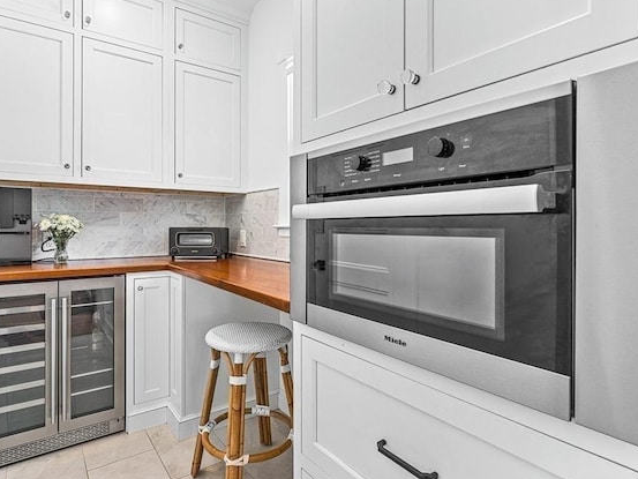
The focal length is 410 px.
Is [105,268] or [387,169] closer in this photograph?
[387,169]

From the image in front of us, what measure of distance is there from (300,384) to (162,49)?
2.32m

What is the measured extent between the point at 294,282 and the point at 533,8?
0.82 metres

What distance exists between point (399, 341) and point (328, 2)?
2.82 ft

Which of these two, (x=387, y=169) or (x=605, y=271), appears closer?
(x=605, y=271)

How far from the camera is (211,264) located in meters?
2.45

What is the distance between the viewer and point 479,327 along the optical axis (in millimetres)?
703

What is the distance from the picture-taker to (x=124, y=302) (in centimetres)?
227

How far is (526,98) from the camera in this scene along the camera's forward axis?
2.05 feet

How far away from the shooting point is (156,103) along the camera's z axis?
8.45ft

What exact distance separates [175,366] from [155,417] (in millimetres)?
338

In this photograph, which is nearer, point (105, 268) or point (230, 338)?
point (230, 338)

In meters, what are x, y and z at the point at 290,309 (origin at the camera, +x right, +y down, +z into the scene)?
(-0.09, 0.21, 1.21)

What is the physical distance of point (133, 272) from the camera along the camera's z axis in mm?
2286

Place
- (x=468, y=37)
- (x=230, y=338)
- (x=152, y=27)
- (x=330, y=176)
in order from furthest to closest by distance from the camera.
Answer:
(x=152, y=27) → (x=230, y=338) → (x=330, y=176) → (x=468, y=37)

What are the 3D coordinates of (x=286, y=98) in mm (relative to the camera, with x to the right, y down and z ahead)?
(-200, -866, 2521)

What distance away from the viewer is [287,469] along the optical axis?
1993 millimetres

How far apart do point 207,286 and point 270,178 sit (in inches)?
32.8

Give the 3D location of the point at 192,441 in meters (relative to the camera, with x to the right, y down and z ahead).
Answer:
(-0.69, 1.10, 2.22)

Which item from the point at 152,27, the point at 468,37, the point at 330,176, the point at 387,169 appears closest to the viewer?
the point at 468,37

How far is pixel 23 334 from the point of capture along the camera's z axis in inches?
79.9

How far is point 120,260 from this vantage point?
2.65 metres

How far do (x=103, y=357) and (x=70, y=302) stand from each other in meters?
0.36
